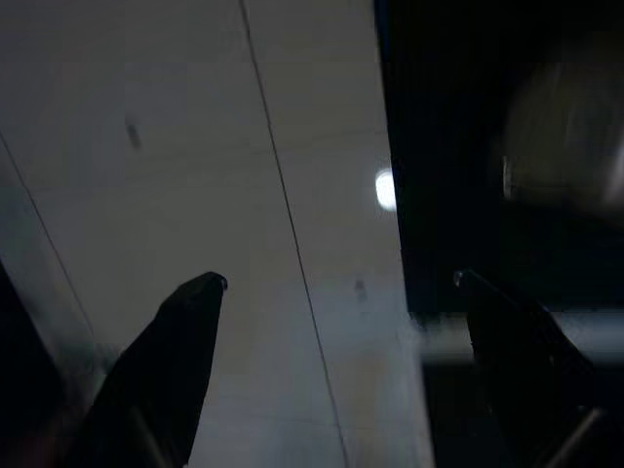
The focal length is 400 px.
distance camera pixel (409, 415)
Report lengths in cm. 73.8
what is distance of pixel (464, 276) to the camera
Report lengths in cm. 10.5
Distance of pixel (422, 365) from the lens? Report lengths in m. 0.666
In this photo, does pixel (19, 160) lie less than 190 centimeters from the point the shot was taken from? yes
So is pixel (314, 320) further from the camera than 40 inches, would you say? no
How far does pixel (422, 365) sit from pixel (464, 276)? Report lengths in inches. 24.2
